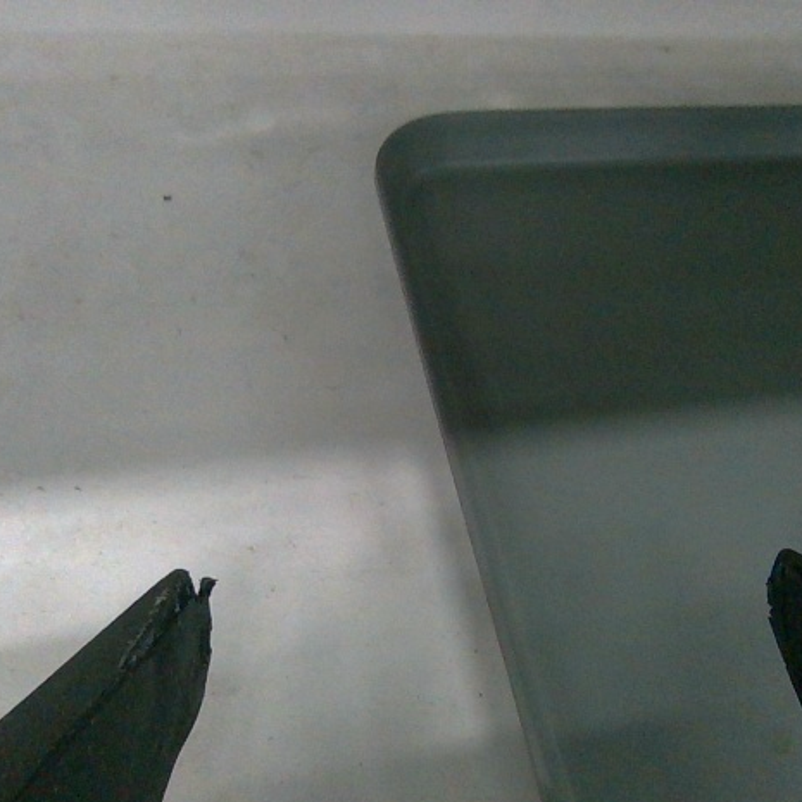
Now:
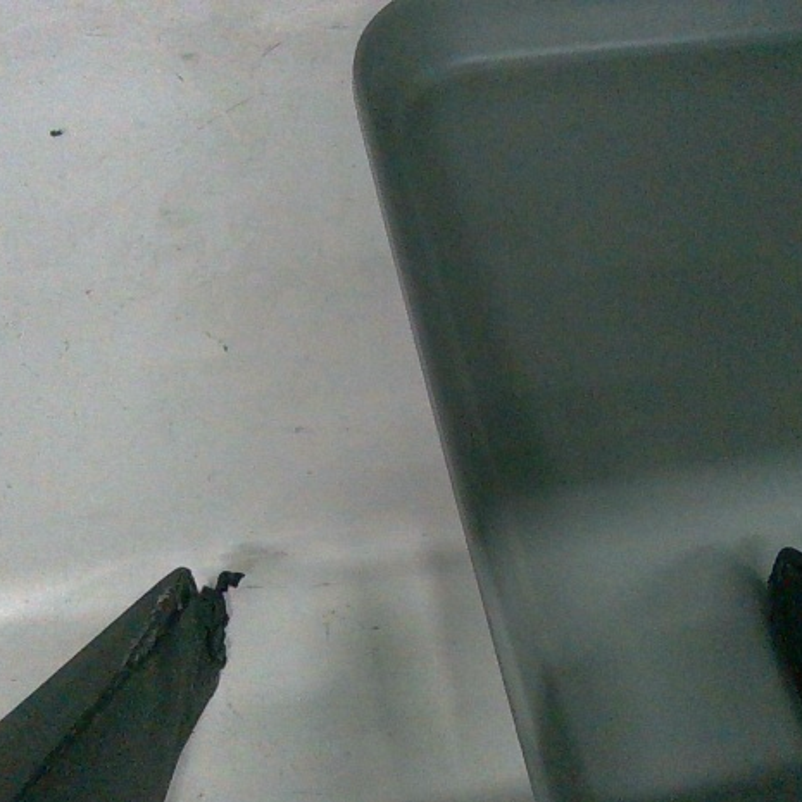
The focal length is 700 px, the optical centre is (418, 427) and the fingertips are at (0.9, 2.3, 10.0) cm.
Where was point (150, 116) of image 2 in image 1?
[231, 190]
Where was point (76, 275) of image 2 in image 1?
[183, 289]
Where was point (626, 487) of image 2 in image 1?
[549, 431]
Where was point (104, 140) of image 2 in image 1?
[199, 204]
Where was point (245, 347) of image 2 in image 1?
[299, 337]
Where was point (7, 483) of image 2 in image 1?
[143, 412]
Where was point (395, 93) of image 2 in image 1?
[403, 182]
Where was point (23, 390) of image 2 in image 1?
[149, 358]
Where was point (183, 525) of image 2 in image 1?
[258, 439]
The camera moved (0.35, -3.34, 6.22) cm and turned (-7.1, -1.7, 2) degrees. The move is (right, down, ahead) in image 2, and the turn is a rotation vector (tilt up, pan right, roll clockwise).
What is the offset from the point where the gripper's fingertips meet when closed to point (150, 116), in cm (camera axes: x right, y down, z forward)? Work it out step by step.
Same point in image 1: (231, 190)
Lens distortion: small
With the camera's turn undone = (231, 190) rotated by (7.1, 1.7, -2) degrees = (234, 98)
Shift in x = 234 - 150 = 84 px
Pixels from centre = 234 - 418 = -184 px
Depth = (focal length * move right - pixels from centre * move ahead) / shift = (700 * 0.35 - (-184) * 6.22) / 84 = (245 - (-1144.48)) / 84 = 1389.48 / 84 = 16.5 cm
Right of the camera = (x - centre x) * depth / focal length = (150 - 418) * 16.5 / 700 = -6.3 cm
Down from the camera = (y - centre y) * depth / focal length = (116 - 427) * 16.5 / 700 = -7.3 cm
Offset = (right, down, depth) - fingertips = (-6.3, -7.3, 16.5) - (0.9, 2.3, 10.0) = (-7.2, -9.6, 6.5) cm
If I closed now, would that point be between the fingertips? no
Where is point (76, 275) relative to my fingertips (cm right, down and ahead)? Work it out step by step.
Same point in image 1: (183, 289)
Lens distortion: small
With the camera's turn undone = (183, 289) rotated by (7.1, 1.7, -2) degrees = (192, 206)
Shift in x = 192 - 76 = 116 px
Pixels from centre = 192 - 418 = -226 px
Depth = (focal length * move right - pixels from centre * move ahead) / shift = (700 * 0.35 - (-226) * 6.22) / 116 = (245 - (-1405.72)) / 116 = 1650.72 / 116 = 14.2 cm
Right of the camera = (x - centre x) * depth / focal length = (76 - 418) * 14.2 / 700 = -6.9 cm
Down from the camera = (y - centre y) * depth / focal length = (275 - 427) * 14.2 / 700 = -3.1 cm
Offset = (right, down, depth) - fingertips = (-6.9, -3.1, 14.2) - (0.9, 2.3, 10.0) = (-7.8, -5.4, 4.2) cm
If I closed now, would that point be between the fingertips? no
